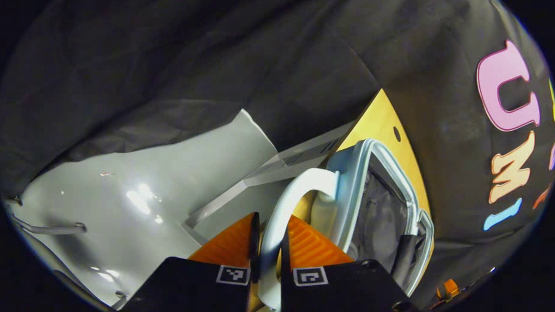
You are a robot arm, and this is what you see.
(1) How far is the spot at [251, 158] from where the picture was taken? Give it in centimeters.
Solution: Roughly 112.3 centimeters from the viewpoint.
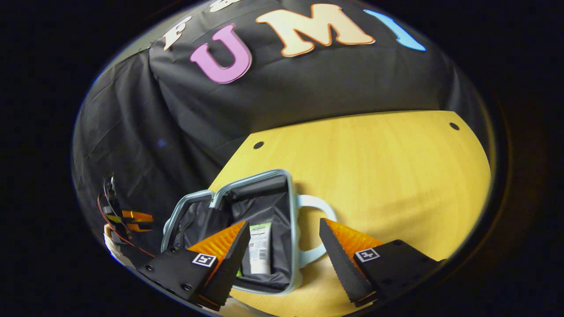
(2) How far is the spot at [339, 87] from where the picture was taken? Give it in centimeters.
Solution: Roughly 44.0 centimeters from the viewpoint.
